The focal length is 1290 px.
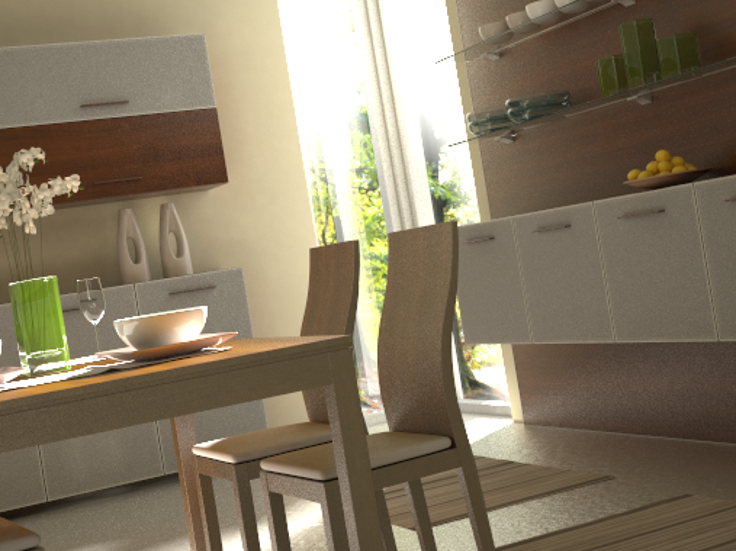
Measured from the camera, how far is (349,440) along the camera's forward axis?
291 cm

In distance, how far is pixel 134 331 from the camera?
3.11 meters

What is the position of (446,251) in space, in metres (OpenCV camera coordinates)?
(0.20, -0.06, 3.36)

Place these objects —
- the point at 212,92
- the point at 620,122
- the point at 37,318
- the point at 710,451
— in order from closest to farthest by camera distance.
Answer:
the point at 37,318, the point at 710,451, the point at 620,122, the point at 212,92

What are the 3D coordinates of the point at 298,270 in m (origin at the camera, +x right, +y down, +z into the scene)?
(-0.39, -0.03, 7.17)

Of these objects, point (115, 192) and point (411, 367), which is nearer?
point (411, 367)

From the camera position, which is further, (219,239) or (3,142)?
(219,239)

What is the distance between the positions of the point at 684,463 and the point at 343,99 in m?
3.42

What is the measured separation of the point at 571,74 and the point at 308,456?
291 centimetres

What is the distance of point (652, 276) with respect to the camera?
4801mm

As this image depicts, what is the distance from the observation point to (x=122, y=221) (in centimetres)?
658

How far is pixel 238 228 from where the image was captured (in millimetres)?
7042

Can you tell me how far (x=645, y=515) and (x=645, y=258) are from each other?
111cm

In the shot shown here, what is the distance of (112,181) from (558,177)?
2204 mm

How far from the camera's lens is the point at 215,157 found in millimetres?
6649

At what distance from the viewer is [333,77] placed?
7.46 m

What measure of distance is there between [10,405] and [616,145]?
3.44m

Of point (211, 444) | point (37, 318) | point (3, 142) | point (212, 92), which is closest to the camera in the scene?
point (37, 318)

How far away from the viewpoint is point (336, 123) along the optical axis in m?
7.45

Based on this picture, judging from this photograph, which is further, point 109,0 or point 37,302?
point 109,0

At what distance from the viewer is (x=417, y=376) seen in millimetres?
3409

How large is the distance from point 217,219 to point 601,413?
2.39 meters

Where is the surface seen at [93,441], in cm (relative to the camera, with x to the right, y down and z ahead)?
(-133, 81, 631)
